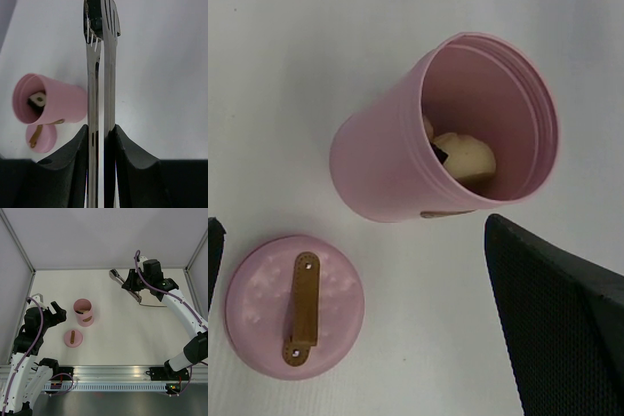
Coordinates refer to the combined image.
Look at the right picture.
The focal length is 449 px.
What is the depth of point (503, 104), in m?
0.313
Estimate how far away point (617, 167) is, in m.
0.509
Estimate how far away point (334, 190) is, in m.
0.385
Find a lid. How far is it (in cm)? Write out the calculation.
Location: (295, 308)
Edge pixels: (294, 236), (294, 380)
Span in pixels = 380 - 236 = 144 px
Physical span ~ 10.5 cm
Distance from the camera = focal length * physical span / span in pixels = 449 * 10.5 / 144 = 32.7 cm
